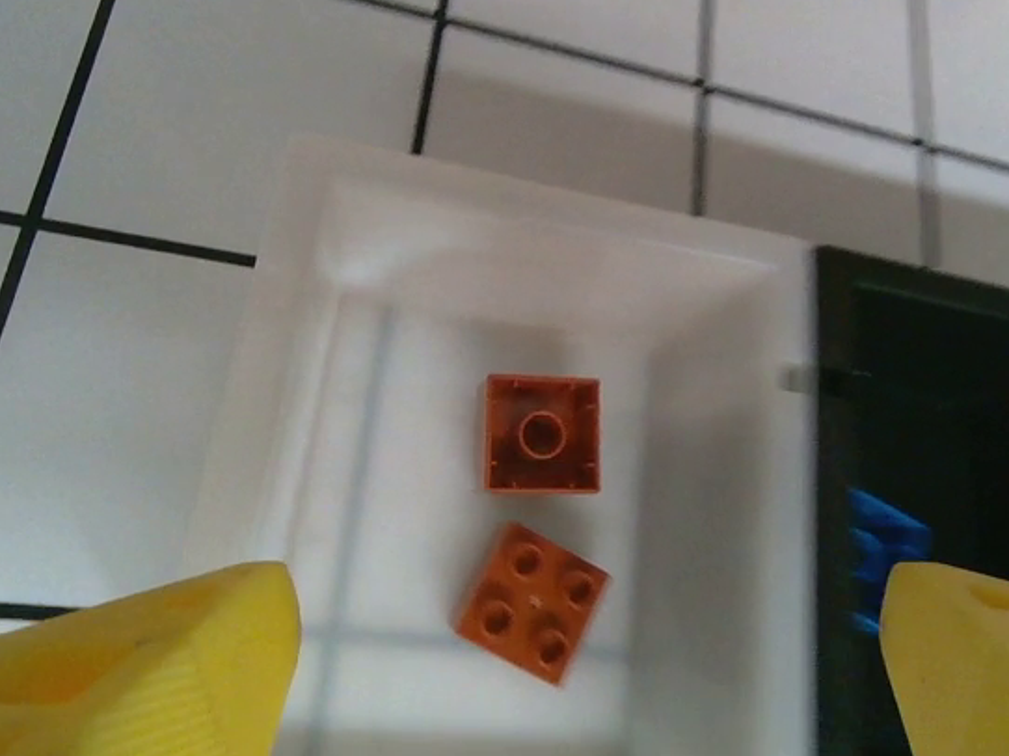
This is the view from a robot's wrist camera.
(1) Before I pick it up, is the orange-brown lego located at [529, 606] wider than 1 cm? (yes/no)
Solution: yes
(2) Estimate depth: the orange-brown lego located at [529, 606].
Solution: 19.1 cm
